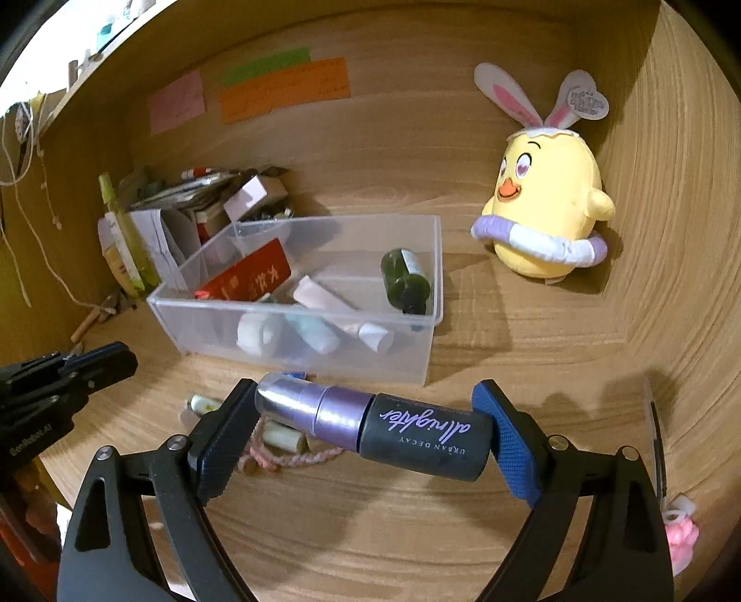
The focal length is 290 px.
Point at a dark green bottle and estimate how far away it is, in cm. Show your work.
Location: (405, 281)
Edge pixels: (385, 287), (426, 277)
Size in pixels = sqrt((426 - 385)^2 + (287 - 277)^2) = 42 px
Actual size ≈ 3.8 cm
Distance from the camera = focal length * actual size / size in pixels = 290 * 3.8 / 42 = 26.2 cm
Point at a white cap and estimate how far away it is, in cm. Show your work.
Location: (374, 335)
Edge pixels: (359, 329), (391, 345)
Size in pixels = sqrt((391 - 359)^2 + (345 - 329)^2) = 36 px
Actual size ≈ 2.4 cm
Distance from the camera = focal length * actual size / size in pixels = 290 * 2.4 / 36 = 19.3 cm
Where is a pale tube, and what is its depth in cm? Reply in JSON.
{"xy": [312, 295], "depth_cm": 29.6}
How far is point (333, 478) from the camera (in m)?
0.161
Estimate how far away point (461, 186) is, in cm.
36.6
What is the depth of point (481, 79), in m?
0.251
